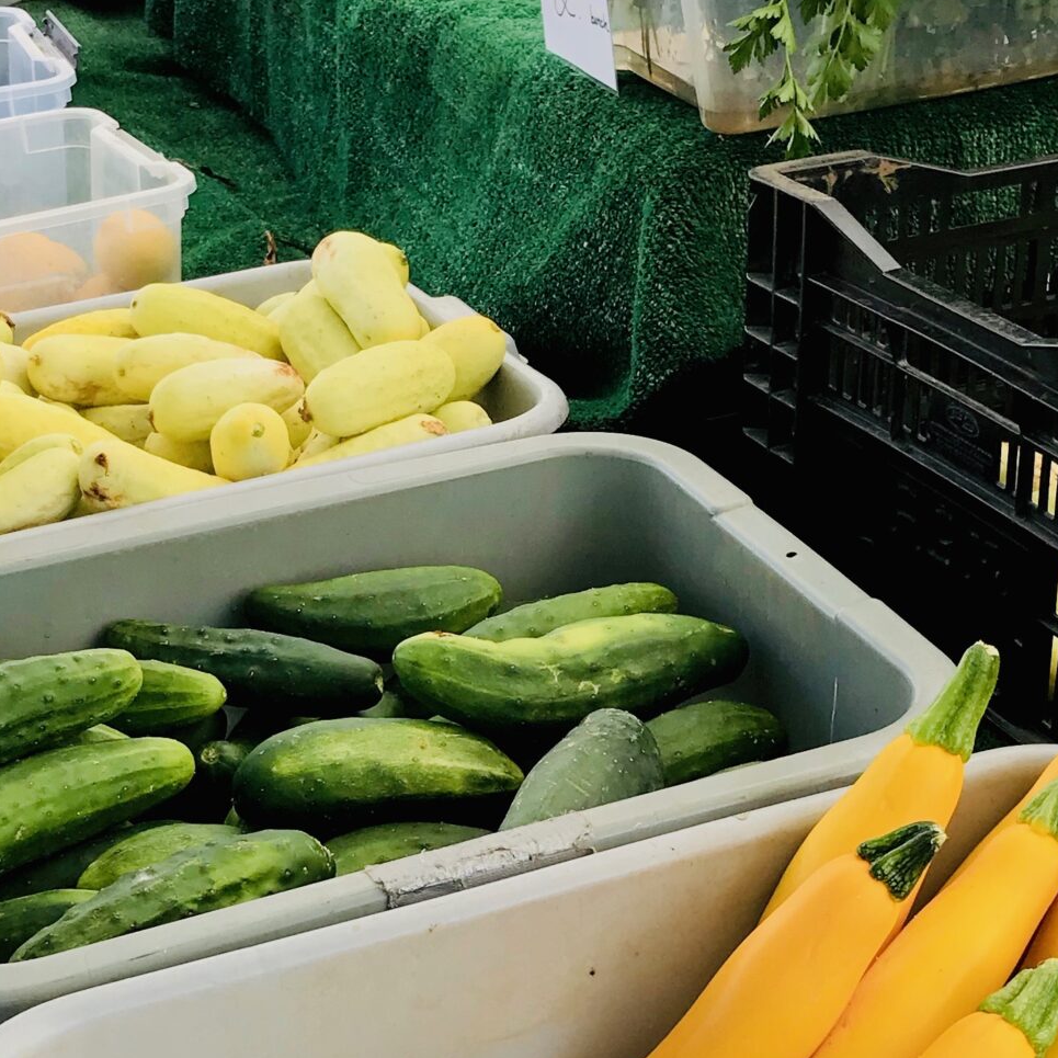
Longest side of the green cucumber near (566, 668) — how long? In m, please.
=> I'd put the green cucumber near (566, 668) at 0.17 m.
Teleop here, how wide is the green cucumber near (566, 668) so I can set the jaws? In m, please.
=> I'd say 0.05 m.
